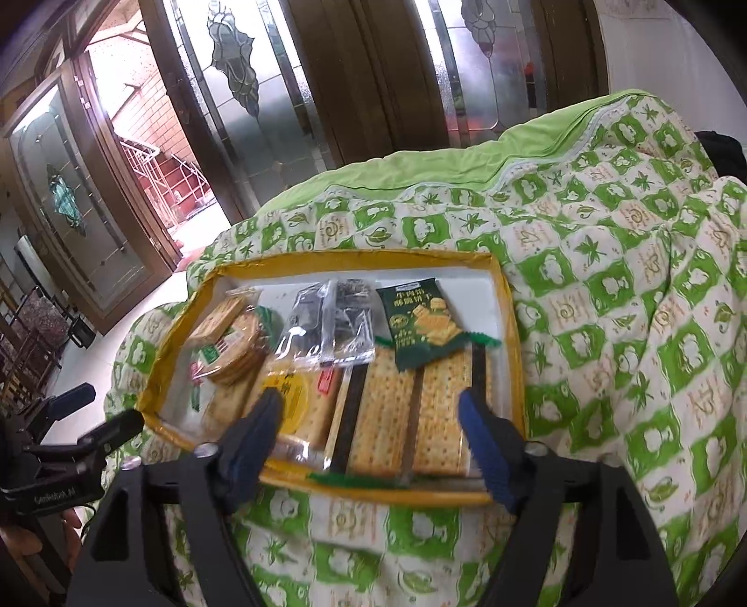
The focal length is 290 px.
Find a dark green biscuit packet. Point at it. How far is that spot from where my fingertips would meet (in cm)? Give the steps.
Where the fingertips would meet: at (374, 392), depth ≈ 12.9 cm
Dark green biscuit packet: at (426, 334), depth ≈ 19.2 cm
Forward = object depth - fingertip depth = 19.2 - 12.9 = 6.3 cm
Right of the fingertips ≈ 3.6 cm
Down from the fingertips ≈ -2.3 cm
Total distance = √(forward² + right² + down²) = √(6.3² + 3.6² + (-2.3)²) = 7.6 cm
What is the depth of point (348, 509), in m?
0.151
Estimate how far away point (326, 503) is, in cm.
15.5
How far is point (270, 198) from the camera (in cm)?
113.5
